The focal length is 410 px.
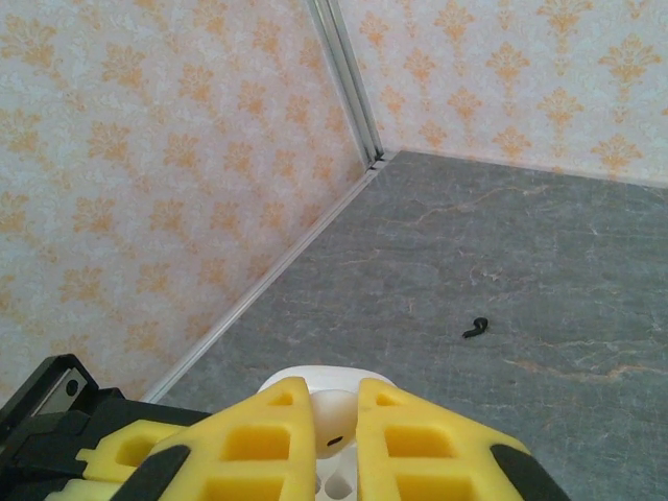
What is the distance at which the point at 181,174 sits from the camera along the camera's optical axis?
1.925 ft

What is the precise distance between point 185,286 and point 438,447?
0.625m

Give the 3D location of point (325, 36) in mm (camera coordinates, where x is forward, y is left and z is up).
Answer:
(684, 22, 356)

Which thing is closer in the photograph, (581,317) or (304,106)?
(581,317)

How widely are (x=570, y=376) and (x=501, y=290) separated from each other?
0.125 meters

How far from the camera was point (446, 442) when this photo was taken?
7.0 centimetres

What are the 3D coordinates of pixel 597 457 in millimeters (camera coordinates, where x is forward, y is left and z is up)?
(345, -221, -180)

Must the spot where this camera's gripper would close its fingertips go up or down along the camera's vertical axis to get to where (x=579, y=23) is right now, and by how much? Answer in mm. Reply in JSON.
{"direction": "up", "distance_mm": 294}

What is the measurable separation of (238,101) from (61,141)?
24.6 centimetres

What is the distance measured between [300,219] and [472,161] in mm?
325

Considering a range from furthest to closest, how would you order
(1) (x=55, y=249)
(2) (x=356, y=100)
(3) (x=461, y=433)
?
(2) (x=356, y=100) > (1) (x=55, y=249) > (3) (x=461, y=433)

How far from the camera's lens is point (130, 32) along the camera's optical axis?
0.494 meters

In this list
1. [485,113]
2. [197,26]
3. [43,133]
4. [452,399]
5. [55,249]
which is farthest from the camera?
[485,113]

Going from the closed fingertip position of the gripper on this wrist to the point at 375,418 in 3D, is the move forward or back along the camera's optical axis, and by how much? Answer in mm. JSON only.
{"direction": "back", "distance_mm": 21}

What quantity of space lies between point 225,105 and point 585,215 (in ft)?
1.721

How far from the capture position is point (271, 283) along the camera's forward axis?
0.646m

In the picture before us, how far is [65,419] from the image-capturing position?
0.127 m

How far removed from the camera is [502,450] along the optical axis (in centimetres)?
6.2

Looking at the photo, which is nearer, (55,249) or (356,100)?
(55,249)

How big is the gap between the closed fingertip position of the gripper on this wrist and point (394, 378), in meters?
0.389

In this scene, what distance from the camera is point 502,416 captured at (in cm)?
39.3

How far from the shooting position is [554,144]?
0.587 meters

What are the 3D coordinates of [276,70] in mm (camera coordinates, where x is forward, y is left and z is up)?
(650, 99, 283)

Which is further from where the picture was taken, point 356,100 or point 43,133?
point 356,100

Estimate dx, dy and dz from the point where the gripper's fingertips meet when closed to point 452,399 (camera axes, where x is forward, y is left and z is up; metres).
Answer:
(0.328, -0.118, -0.122)

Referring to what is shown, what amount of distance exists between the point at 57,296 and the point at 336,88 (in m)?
0.553

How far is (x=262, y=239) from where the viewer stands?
0.722m
